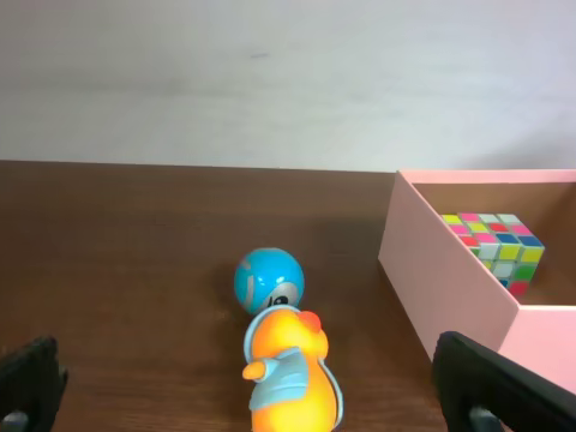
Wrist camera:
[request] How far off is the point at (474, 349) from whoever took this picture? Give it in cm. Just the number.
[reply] 8.4
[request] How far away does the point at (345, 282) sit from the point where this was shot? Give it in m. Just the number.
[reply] 0.393
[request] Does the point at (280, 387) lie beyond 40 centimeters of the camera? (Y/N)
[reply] N
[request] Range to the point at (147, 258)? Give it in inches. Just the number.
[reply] 16.0
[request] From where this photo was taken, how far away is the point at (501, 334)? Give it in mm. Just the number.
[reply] 235
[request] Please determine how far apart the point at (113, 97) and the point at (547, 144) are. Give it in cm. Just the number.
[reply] 66.6
